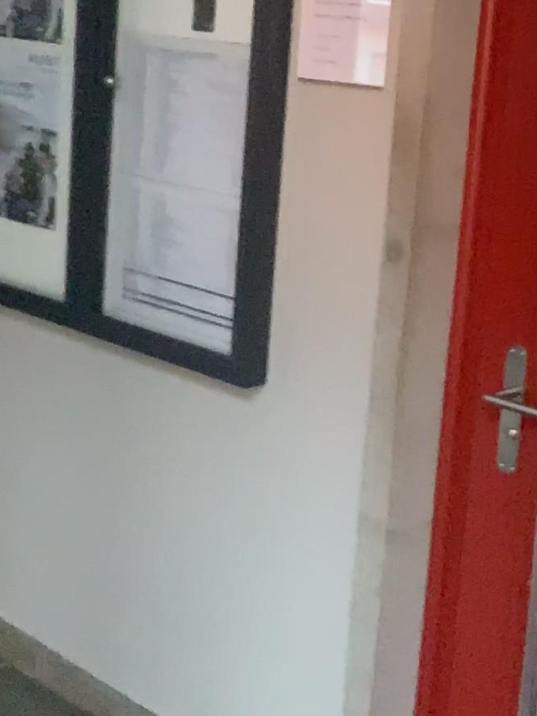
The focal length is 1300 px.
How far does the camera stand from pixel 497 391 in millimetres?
2273

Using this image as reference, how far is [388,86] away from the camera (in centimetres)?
227

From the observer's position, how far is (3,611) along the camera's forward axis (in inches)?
133

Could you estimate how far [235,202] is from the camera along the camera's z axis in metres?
2.60

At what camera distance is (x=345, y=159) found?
2402 millimetres

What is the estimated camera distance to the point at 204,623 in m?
2.87

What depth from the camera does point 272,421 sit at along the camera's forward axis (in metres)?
2.64

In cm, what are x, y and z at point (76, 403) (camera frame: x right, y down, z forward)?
(-44, 10, 307)

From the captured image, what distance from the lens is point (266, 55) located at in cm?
247

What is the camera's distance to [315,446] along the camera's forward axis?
2.57 m

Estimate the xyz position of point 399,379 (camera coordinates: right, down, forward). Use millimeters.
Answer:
(235, 38, 2346)

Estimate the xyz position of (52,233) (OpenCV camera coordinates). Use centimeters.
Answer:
(-50, -29, 302)
